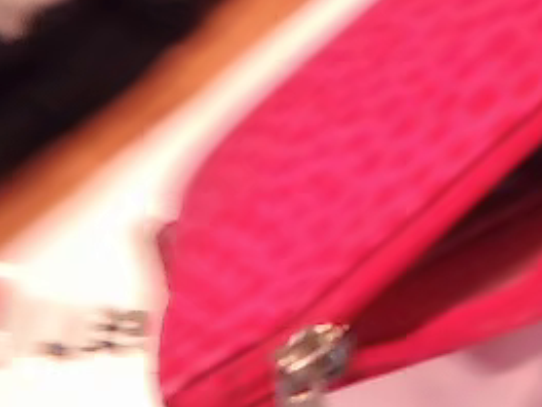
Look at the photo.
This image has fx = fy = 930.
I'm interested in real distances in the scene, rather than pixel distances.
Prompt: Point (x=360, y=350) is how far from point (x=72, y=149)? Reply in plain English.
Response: My estimate is 18.1cm.

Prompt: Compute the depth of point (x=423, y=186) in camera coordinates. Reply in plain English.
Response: 15.4cm or so.

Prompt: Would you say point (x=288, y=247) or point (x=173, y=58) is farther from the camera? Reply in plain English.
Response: Point (x=173, y=58).

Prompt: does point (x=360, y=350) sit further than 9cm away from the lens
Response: yes

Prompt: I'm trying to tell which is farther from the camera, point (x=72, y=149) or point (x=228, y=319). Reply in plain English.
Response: It would be point (x=72, y=149).

